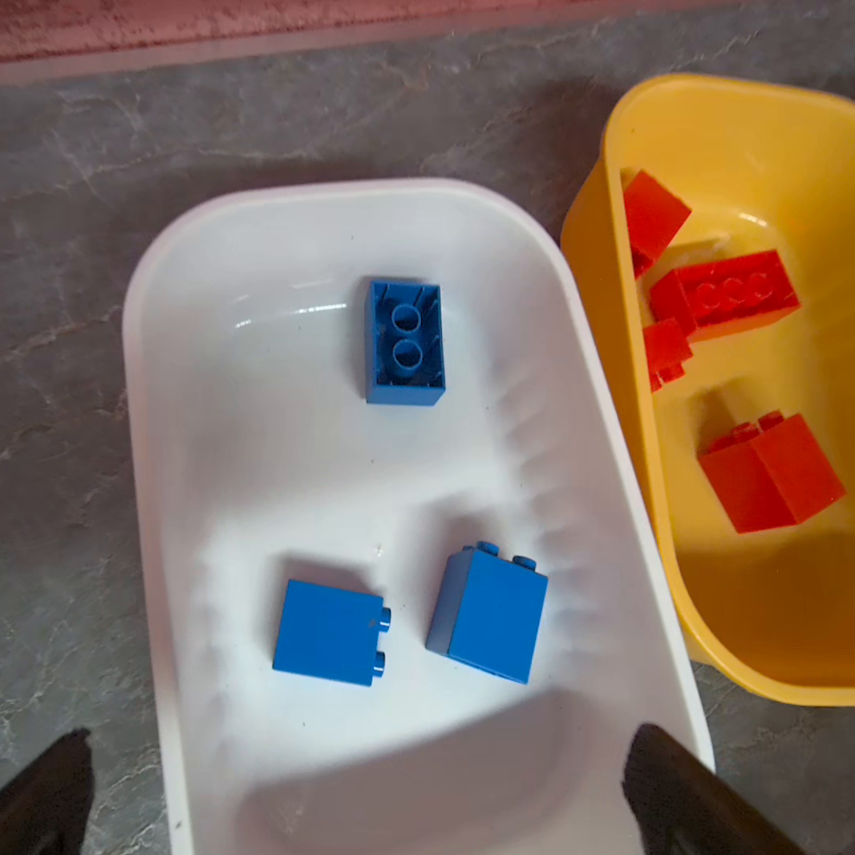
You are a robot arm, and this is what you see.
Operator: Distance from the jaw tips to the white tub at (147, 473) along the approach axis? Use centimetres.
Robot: 8.5 cm
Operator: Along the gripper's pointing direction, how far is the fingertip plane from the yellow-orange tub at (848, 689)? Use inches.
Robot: 2.6 in
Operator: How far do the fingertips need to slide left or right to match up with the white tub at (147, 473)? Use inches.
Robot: 2.5 in to the left
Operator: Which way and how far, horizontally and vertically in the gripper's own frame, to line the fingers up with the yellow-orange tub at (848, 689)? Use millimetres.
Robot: 165 mm to the right / 60 mm down
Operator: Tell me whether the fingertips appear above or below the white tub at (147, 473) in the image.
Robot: below
